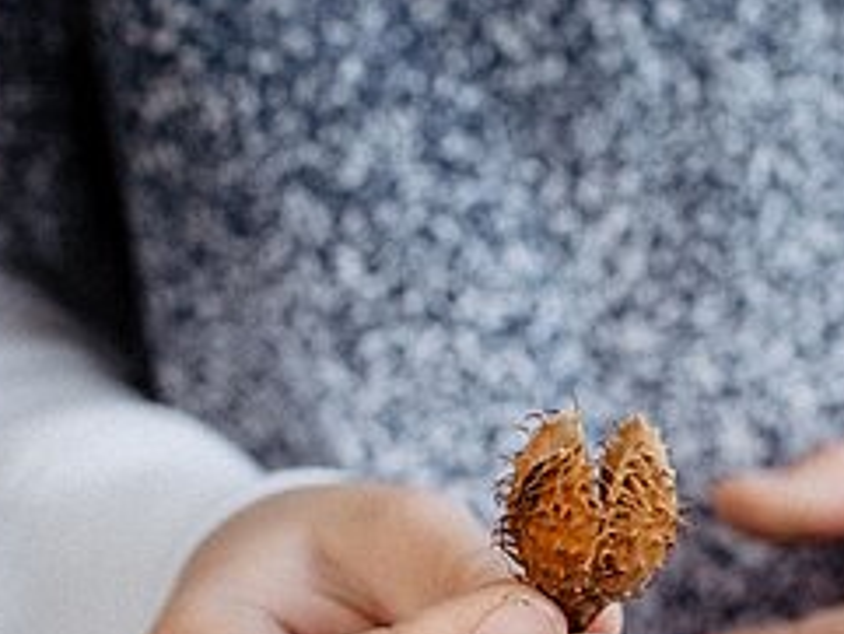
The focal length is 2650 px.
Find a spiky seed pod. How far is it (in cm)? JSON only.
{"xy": [590, 513], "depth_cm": 29.7}
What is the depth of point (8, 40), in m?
0.380
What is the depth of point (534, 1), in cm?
35.9
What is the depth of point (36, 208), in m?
0.398
